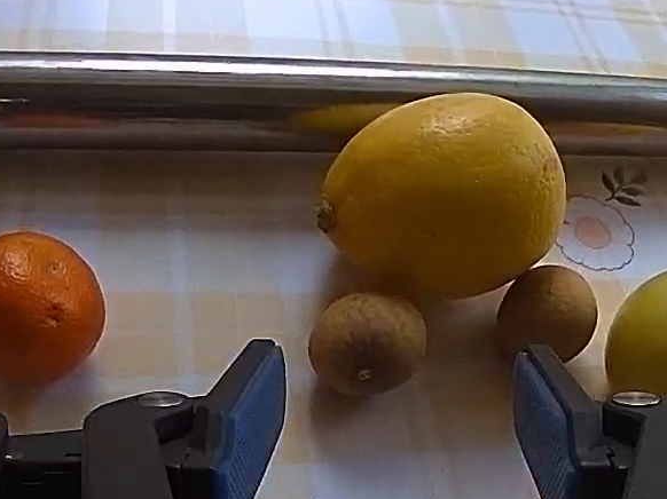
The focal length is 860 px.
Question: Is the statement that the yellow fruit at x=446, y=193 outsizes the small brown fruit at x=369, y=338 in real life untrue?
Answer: no

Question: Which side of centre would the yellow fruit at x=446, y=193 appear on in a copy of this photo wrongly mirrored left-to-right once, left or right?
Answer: left

